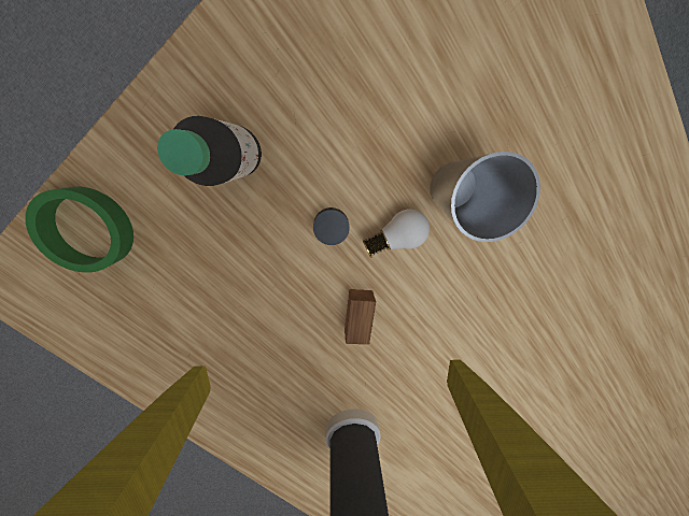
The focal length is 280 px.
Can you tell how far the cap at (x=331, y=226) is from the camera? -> 33.5 cm
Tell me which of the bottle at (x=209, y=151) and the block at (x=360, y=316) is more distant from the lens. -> the block
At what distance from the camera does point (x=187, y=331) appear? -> 39.4 cm
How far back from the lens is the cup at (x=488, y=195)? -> 31.5 cm
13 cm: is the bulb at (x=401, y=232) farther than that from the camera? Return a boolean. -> true
